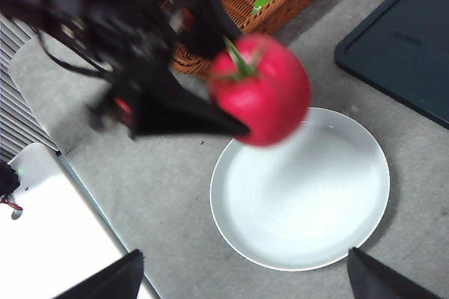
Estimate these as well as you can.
The tomato located at [262, 89] — left of the gripper or not? Yes or no?
No
